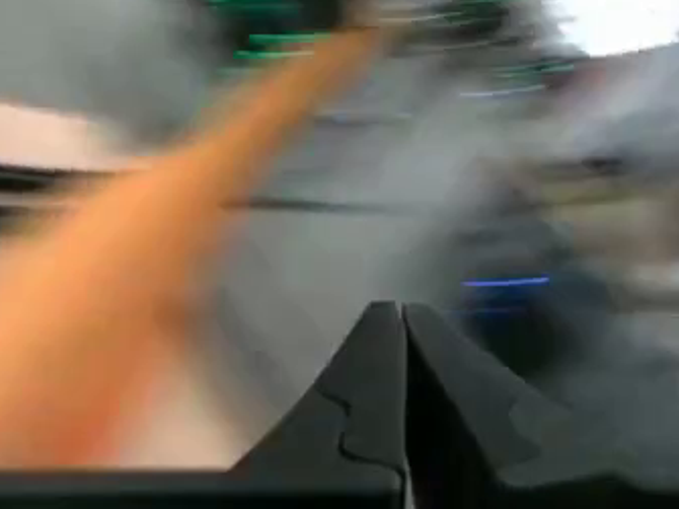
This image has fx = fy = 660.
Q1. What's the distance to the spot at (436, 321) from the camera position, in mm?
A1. The spot at (436, 321) sits about 98 mm away.

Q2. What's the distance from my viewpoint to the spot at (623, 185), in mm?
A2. Estimated at 2890 mm.

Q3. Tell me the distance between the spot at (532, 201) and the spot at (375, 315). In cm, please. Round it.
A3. Roughly 314 cm.

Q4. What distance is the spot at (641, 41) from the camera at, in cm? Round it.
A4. Around 283 cm.

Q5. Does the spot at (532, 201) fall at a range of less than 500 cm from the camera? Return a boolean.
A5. true

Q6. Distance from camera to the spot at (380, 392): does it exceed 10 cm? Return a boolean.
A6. false

